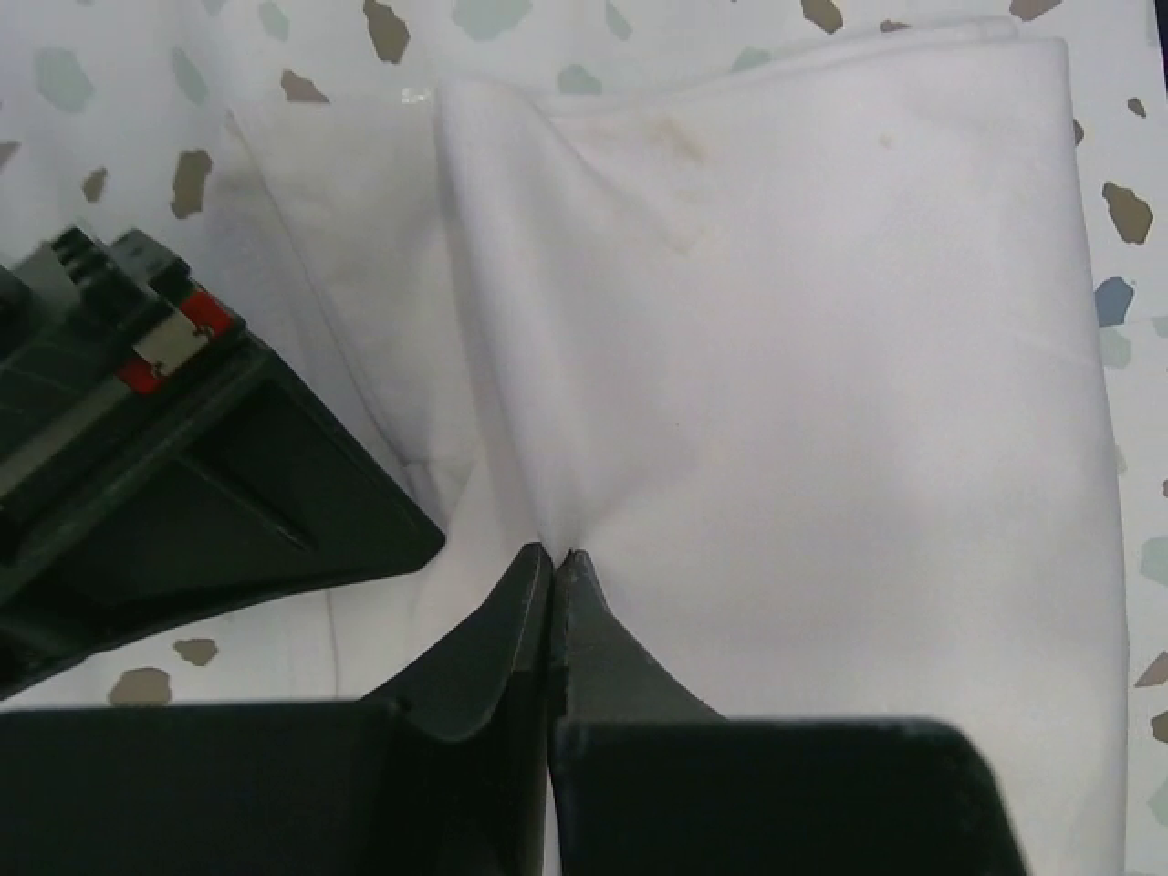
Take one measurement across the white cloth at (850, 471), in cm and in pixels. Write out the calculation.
Physical span ≈ 15.1 cm
Edge pixels: (535, 508), (1112, 441)
Span in the image = √((1112 − 535)² + (508 − 441)²) = 581 px
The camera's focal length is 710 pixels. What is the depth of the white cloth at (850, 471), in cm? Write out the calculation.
Depth = focal length × physical span ÷ span in the image = 710 × 15.1 ÷ 581 = 18.5 cm
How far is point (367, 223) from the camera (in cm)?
19.6
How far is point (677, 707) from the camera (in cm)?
7.5
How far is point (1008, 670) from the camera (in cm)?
18.1
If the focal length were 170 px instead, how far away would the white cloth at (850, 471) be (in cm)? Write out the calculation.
Depth = focal length × physical span ÷ span in the image = 170 × 15.1 ÷ 581 = 4.4 cm
